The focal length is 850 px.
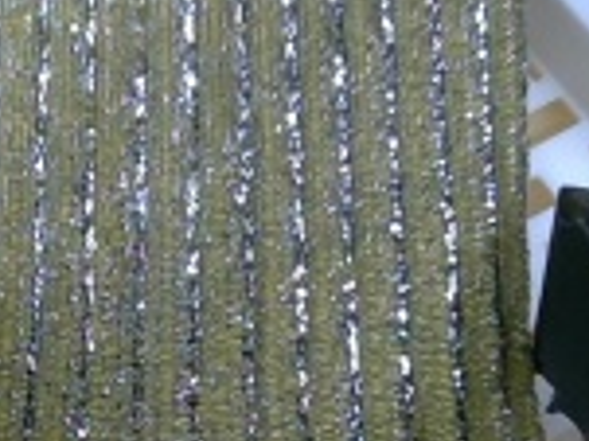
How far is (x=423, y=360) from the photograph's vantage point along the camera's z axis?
9.9 centimetres

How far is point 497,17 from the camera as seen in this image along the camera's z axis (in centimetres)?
11.1

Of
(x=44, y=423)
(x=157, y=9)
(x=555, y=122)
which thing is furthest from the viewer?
(x=555, y=122)

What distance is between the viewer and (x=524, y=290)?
0.10 m

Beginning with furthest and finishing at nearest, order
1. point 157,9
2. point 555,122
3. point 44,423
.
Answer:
1. point 555,122
2. point 157,9
3. point 44,423

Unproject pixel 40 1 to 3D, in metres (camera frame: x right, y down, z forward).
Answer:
(-0.032, -0.028, 0.103)

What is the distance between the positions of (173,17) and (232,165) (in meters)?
0.02

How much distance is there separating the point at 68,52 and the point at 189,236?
28mm

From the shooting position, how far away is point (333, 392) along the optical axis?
0.316 ft

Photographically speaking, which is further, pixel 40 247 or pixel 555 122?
pixel 555 122

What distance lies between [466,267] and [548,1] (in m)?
0.05

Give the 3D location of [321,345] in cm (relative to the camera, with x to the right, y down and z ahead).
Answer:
(0.2, 1.4, 9.7)

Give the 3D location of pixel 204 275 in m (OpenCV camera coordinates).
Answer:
(-0.010, 0.006, 0.093)

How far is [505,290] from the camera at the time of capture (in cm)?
9.4

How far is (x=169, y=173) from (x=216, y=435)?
1.24 inches

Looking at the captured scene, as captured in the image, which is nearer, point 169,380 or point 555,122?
point 169,380

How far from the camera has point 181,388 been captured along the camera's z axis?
0.09m

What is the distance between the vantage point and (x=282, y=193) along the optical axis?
0.331ft

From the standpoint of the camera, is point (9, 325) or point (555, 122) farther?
point (555, 122)

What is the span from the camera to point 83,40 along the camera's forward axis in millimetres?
102

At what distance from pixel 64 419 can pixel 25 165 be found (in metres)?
0.03

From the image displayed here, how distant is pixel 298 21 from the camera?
10.6 centimetres
